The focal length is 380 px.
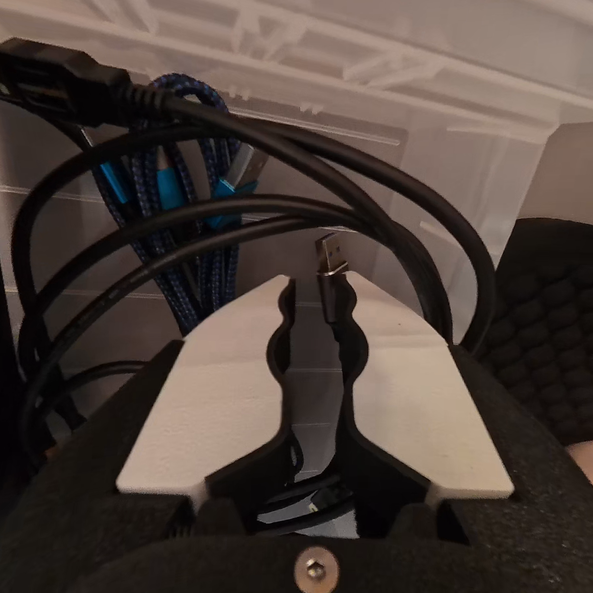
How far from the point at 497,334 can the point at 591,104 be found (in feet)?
0.399

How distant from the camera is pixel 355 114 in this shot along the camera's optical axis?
0.428 feet

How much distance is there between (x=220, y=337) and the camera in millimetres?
97

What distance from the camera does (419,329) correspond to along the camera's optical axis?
98 millimetres

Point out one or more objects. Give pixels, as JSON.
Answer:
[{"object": "clear plastic bin", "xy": [358, 56]}, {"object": "dark-sleeved USB plug", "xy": [329, 272]}]

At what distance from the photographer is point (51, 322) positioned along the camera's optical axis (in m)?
0.147

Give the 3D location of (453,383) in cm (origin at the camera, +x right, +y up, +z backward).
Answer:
(3.5, -1.9, -8.1)

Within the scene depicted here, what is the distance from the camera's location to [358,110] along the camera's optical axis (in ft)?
0.414

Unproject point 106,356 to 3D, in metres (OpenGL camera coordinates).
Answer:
(-0.075, -0.025, -0.157)

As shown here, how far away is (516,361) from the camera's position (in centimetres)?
18.1

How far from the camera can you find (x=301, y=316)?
0.167 meters

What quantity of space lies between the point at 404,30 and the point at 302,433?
7.07 inches

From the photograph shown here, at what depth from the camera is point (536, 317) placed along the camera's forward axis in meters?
0.171

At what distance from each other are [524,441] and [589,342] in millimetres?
159

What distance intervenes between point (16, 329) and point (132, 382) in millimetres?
90
